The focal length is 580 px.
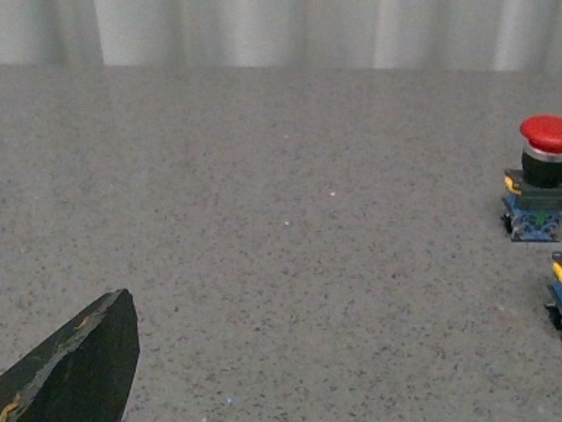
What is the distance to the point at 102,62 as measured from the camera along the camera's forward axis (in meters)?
0.700

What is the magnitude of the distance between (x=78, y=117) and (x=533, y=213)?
0.418 metres

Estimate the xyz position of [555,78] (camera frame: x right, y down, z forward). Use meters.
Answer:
(0.320, -0.155, 0.654)

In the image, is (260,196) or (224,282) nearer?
(224,282)

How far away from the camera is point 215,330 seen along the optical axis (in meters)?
0.314

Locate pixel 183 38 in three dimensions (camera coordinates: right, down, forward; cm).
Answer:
(-11.7, -20.8, 69.8)

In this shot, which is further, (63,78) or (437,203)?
(63,78)

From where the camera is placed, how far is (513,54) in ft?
2.158

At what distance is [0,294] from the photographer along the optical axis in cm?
34.4

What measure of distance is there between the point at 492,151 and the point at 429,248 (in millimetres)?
164

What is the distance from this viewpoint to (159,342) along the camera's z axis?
307mm

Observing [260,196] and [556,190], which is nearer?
[556,190]

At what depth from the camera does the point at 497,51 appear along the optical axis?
663 millimetres

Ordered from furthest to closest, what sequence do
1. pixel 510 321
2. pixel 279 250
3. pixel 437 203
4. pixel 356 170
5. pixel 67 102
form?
pixel 67 102, pixel 356 170, pixel 437 203, pixel 279 250, pixel 510 321

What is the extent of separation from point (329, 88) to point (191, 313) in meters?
0.370

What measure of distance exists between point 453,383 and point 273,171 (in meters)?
0.235

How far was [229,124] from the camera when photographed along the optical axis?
0.545m

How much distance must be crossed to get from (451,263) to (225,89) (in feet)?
1.173

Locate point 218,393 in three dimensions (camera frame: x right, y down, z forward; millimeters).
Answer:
(-29, 85, 278)

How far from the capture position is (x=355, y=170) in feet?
1.522

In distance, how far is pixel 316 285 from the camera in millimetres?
344

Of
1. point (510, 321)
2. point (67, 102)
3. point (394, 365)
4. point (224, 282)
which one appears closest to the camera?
point (394, 365)
